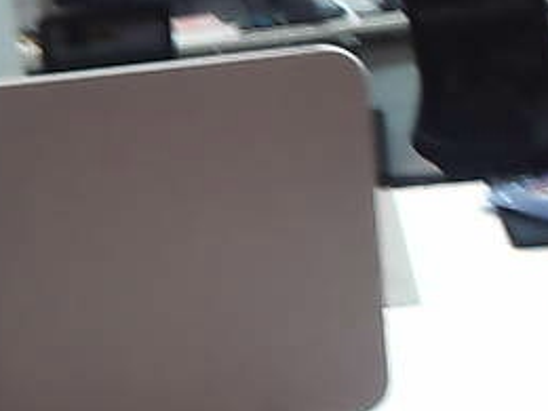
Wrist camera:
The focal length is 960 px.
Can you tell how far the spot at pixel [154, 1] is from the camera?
Somewhere near 3.11 meters.
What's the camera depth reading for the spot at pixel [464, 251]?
1.24 meters or so.
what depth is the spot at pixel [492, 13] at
It's 2.80 meters away.
